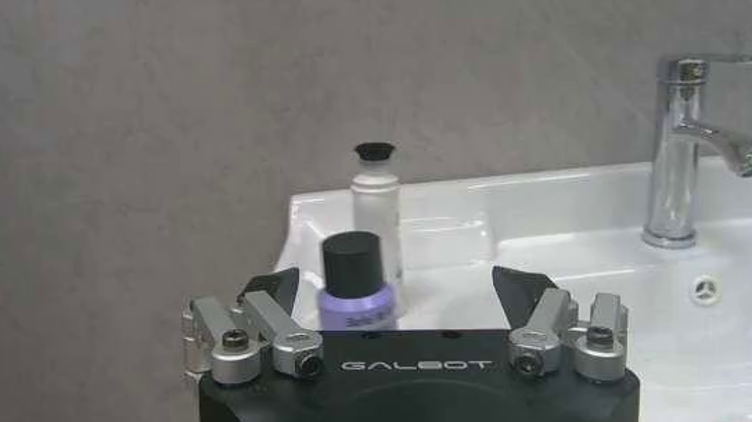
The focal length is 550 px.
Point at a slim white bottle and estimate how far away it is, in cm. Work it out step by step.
Pixel: (376, 204)
Edges: (354, 216), (400, 215)
Apparent span = √((400 - 354)² + (216 - 215)²) = 46 px
True span ≈ 3.7 cm
Distance = focal length × true span / apparent span = 550 × 3.7 / 46 = 44.2 cm
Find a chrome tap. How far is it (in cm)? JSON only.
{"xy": [680, 151], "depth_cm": 51.0}
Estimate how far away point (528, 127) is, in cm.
58.9
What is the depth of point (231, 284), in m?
0.631
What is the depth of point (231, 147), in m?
0.595
